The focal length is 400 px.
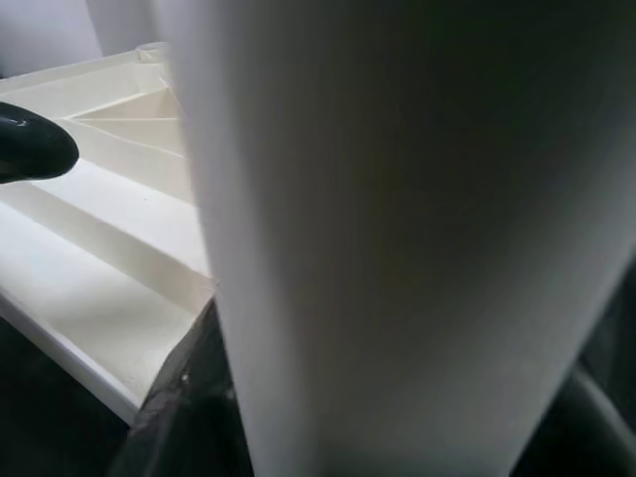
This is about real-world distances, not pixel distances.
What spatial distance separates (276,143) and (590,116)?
0.033 m

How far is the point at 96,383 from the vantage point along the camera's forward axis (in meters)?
0.135

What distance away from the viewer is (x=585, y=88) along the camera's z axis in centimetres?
4.1

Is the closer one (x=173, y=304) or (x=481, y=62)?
(x=481, y=62)

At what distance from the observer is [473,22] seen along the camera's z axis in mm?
39

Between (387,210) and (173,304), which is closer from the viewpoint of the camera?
(387,210)

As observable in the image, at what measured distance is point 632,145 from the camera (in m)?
0.043

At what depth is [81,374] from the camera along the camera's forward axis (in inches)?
5.53

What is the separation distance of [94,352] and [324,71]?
142mm

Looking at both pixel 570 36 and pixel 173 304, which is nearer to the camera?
pixel 570 36

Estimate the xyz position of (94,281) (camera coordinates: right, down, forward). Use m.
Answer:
(-0.100, 0.022, 0.179)

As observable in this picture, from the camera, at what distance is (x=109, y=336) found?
150 mm

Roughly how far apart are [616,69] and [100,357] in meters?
0.158

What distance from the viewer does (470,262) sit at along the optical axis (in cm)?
4.9

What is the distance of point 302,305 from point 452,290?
1.9 cm

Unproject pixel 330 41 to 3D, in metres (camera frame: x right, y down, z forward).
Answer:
(0.001, -0.019, 0.040)

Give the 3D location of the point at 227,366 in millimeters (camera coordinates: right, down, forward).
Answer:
(-14, 21, 62)

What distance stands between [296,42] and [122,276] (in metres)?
0.172

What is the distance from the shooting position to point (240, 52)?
1.61 inches

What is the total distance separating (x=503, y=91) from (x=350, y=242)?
0.023 metres

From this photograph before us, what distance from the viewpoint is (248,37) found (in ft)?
0.131
